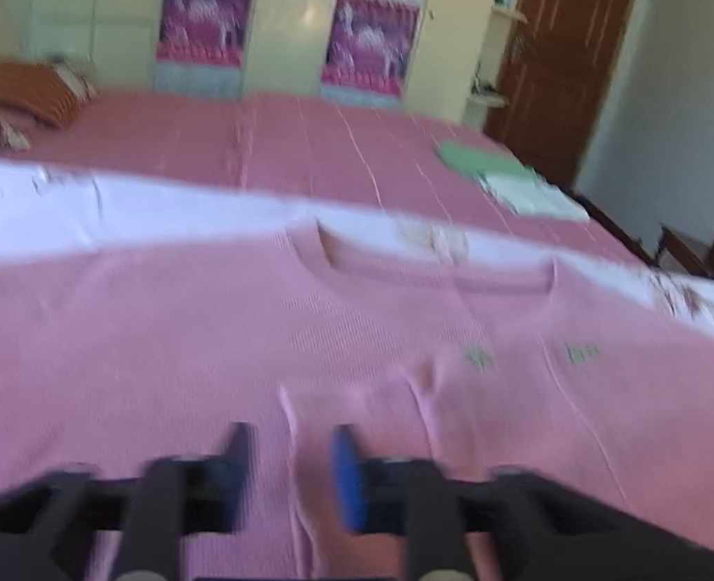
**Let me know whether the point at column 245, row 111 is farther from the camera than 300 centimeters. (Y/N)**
N

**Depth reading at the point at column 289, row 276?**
Roughly 26.7 centimeters from the viewpoint.

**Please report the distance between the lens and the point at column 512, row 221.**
114.4 centimeters or so.

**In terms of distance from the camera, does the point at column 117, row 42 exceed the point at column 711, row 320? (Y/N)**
Y

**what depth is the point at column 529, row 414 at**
Around 21.4 centimeters.

